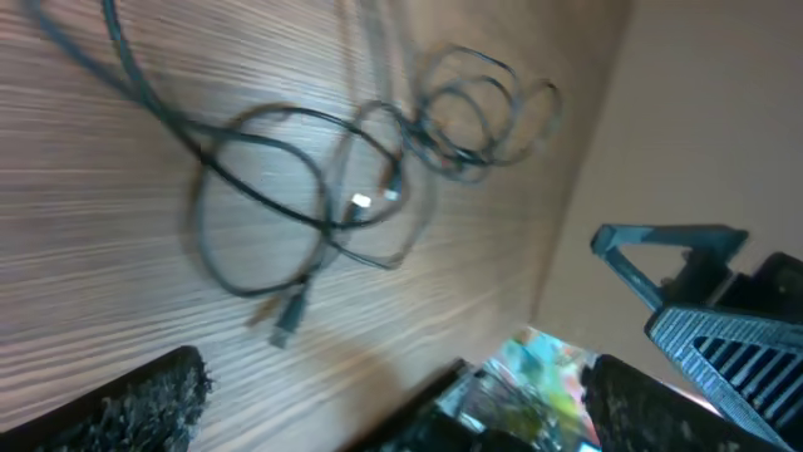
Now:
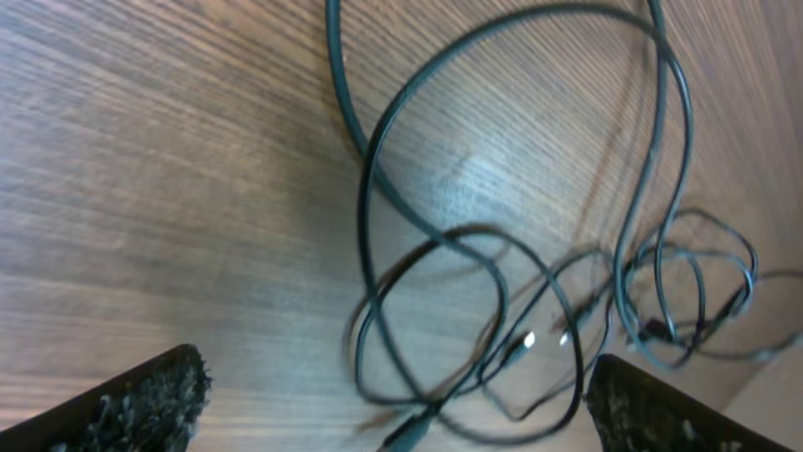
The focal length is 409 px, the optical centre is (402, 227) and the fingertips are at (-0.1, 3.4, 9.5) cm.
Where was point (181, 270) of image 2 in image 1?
out of view
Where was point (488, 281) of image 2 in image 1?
[295, 163]
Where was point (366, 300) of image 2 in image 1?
[192, 207]
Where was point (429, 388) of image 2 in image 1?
[294, 272]
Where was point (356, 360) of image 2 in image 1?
[209, 265]
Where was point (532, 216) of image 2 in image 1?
[302, 94]
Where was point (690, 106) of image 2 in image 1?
out of view
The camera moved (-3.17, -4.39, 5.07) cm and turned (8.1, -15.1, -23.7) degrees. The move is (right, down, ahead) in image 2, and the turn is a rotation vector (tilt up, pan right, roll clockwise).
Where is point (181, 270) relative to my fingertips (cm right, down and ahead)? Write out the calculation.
Same point in image 1: out of view, so can't triangulate
Estimated depth ≈ 13.8 cm
Right of the camera ≈ -7.6 cm
Down from the camera ≈ 1.5 cm
From the fingertips = (right, down, depth) - fingertips = (-7.6, 1.5, 13.8) - (-0.1, 3.4, 9.5) = (-7.5, -1.9, 4.3) cm
Would the fingertips close on that exact spot? no
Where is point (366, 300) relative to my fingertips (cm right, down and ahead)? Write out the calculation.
Same point in image 1: (192, 207)
Lens distortion: small
Corrected for the turn = (192, 207) rotated by (-8.1, 15.1, 23.7) degrees = (325, 209)
Parallax in y = 209 - 300 = -91 px
Pixels from centre = 209 - 227 = -18 px
Depth = (focal length × move down - pixels from centre × move ahead) / parallax = (409 × (-4.39) - (-18) × 5.07) / (-91) = (-1795.51 - (-91.26)) / (-91) = -1704.25 / (-91) = 18.7 cm
Right of the camera = (x - centre x) × depth / focal length = (366 - 402) × 18.7 / 409 = -1.6 cm
Down from the camera = (y - centre y) × depth / focal length = (300 - 227) × 18.7 / 409 = 3.3 cm
From the fingertips = (right, down, depth) - fingertips = (-1.6, 3.3, 18.7) - (-0.1, 3.4, 9.5) = (-1.5, -0.1, 9.2) cm
Would the fingertips close on that exact spot? no
